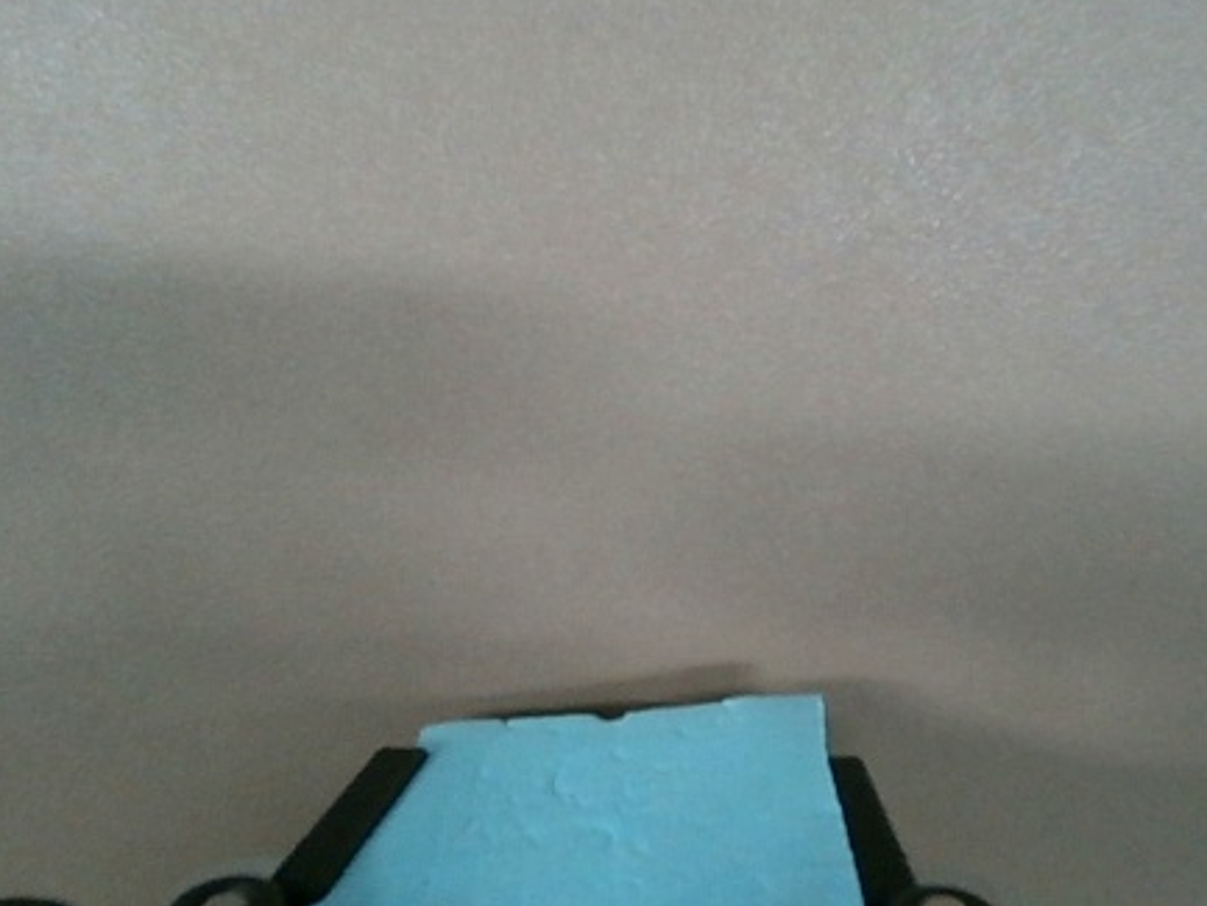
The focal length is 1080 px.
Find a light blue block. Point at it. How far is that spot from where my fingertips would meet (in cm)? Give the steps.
Where the fingertips would meet: pixel (618, 835), depth ≈ 16.4 cm
Light blue block: pixel (600, 901), depth ≈ 11.0 cm
Forward = object depth − fingertip depth = 11.0 − 16.4 = -5.4 cm
Right of the fingertips ≈ 0.2 cm
Down from the fingertips ≈ -1.4 cm
Distance = √(forward² + right² + down²) = √((-5.4)² + 0.2² + (-1.4)²) = 5.6 cm
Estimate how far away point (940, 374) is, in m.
0.169
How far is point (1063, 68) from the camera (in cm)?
16.3
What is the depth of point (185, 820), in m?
0.169
